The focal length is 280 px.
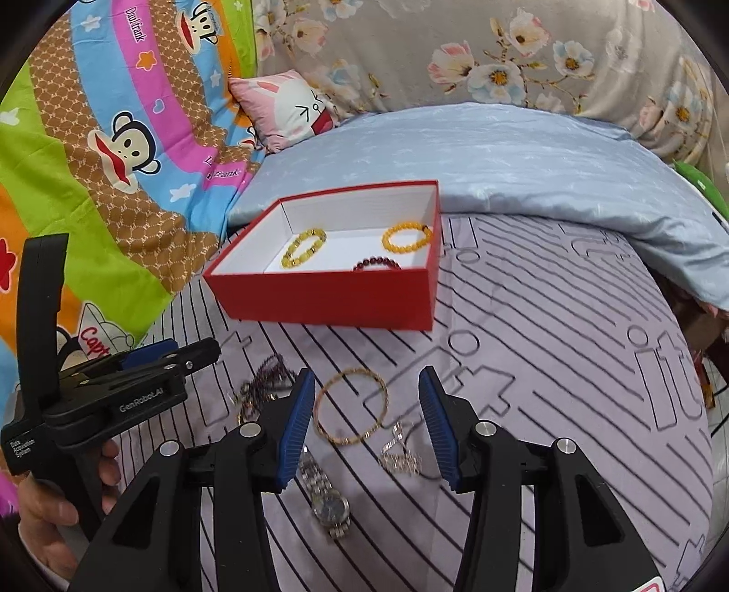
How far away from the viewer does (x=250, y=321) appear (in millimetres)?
293

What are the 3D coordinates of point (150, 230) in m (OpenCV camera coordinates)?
(-0.401, -0.141, 0.399)

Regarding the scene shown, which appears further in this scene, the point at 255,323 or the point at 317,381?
the point at 255,323

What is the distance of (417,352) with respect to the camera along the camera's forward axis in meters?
0.222

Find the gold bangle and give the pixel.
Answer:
[351, 408]

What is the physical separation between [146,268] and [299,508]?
455 mm

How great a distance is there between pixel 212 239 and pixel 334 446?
44.7cm

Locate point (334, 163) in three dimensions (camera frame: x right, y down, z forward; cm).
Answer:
(-6.8, -30.7, 54.8)

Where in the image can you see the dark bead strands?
[262,387]

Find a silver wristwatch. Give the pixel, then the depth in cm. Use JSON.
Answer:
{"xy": [325, 499], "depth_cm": 15.3}

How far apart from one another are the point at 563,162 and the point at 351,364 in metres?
0.551

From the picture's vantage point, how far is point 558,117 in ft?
2.211

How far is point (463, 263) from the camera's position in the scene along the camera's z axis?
287mm

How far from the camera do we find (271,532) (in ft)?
0.453

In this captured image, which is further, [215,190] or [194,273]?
[215,190]

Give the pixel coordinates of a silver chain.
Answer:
(401,451)

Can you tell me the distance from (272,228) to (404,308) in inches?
9.79

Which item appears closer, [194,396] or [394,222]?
[194,396]

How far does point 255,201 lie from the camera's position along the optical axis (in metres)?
0.477

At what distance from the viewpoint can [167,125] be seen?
1.481ft

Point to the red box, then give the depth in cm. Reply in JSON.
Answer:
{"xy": [332, 298], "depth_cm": 23.2}

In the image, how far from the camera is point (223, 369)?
0.250 meters
